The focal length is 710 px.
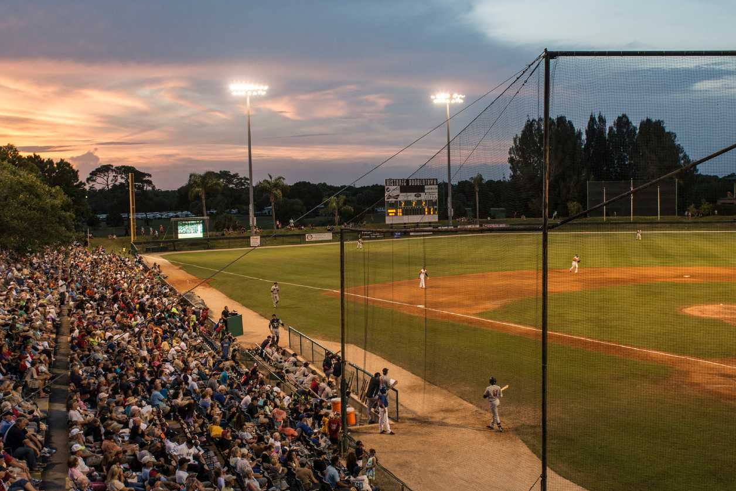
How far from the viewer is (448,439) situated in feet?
57.5

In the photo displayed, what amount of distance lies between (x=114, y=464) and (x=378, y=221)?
43131 millimetres

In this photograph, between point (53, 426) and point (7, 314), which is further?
point (7, 314)

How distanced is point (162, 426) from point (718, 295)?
102ft

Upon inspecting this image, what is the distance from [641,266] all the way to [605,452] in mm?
36593

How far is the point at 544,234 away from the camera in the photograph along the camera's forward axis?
10225 millimetres

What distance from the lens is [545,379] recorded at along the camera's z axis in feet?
33.4

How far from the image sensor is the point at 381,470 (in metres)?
14.9

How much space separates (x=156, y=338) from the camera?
859 inches

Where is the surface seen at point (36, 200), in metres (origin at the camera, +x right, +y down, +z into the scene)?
(-15.20, -2.05, 32.63)

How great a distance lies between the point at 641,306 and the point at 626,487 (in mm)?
21664

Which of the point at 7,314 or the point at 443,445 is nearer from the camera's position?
the point at 443,445

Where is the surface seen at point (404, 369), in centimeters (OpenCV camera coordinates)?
(126, 431, 2464)

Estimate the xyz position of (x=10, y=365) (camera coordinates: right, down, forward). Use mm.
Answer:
(-9144, 3081, 18219)

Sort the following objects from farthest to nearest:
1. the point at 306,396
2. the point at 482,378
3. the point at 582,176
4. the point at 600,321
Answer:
the point at 600,321 > the point at 482,378 > the point at 306,396 > the point at 582,176

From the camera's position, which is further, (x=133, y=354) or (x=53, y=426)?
(x=133, y=354)

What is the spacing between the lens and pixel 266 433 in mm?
14819

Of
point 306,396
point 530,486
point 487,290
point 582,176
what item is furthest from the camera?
point 487,290

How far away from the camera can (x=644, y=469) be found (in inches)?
606

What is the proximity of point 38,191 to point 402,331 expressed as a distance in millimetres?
22326

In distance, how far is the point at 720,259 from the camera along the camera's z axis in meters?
46.7

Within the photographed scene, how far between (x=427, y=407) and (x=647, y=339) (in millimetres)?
11656

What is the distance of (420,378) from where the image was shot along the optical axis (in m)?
23.5
